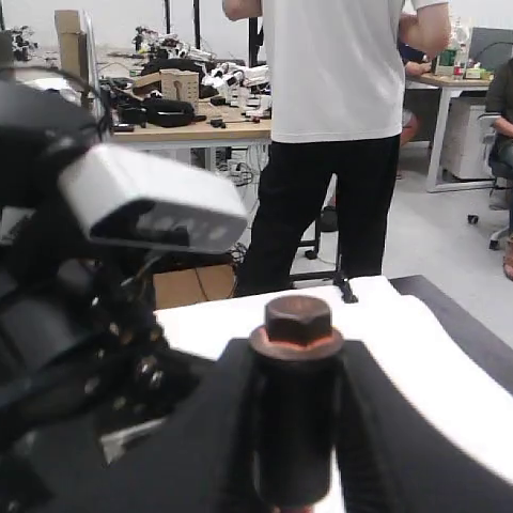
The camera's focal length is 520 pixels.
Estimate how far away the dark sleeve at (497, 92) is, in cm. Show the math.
Physical size ≈ 24.0 cm
Endpoints: (495, 112), (500, 67)
Size in pixels = √((500 − 495)² + (112 − 67)²) = 45 px
Depth = focal length × physical size / size in pixels = 520 × 24.0 / 45 = 277.3 cm
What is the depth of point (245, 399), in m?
0.093
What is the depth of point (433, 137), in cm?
368.9
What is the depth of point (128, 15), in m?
3.517
